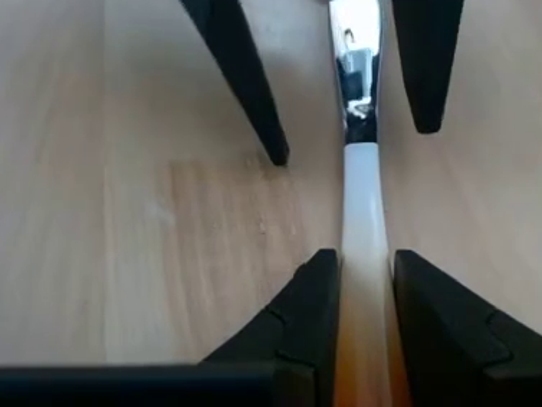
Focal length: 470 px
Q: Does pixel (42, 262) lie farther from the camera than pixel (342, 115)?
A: No
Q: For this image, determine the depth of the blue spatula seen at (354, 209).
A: 0.113 m
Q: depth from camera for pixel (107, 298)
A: 0.100 m
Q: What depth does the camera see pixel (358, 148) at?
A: 0.122 m
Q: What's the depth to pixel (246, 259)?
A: 0.106 m
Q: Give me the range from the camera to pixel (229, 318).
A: 0.100 m
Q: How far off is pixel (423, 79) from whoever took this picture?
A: 0.112 m
